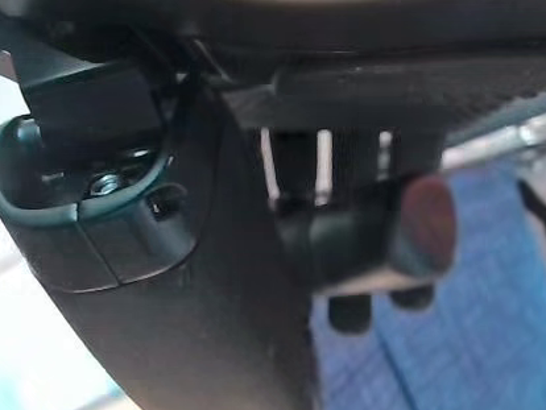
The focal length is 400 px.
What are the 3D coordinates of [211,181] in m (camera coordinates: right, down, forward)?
(-0.009, -0.003, 0.060)

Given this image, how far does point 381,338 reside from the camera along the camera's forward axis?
0.28m

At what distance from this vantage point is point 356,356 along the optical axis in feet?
0.86

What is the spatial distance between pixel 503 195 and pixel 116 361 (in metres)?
0.42

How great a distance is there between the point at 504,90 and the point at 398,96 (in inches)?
0.61

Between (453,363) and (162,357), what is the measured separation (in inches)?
12.29

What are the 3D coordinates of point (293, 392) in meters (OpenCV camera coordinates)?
(0.004, 0.037, 0.076)

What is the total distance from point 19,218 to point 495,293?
1.298 feet

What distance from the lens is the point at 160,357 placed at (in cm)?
6.6

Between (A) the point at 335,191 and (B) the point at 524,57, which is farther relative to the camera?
(A) the point at 335,191

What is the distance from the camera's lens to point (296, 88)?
0.06 meters

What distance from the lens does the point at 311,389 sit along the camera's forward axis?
8.1cm

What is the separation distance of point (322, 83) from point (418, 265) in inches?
2.24

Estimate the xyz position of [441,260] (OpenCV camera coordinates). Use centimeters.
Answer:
(4.5, 1.5, 10.1)

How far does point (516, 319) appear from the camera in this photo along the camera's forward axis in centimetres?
36.4

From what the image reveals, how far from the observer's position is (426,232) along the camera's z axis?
10.0cm

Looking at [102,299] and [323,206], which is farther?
[323,206]

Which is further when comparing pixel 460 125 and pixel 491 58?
pixel 460 125

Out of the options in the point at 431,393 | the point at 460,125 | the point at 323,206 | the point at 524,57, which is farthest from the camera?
the point at 431,393

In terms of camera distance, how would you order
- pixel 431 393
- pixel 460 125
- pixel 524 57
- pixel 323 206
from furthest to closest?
pixel 431 393 → pixel 323 206 → pixel 460 125 → pixel 524 57

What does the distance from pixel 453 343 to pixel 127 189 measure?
0.33 metres

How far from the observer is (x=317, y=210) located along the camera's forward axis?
0.12 meters

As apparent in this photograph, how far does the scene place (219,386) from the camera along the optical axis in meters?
0.07
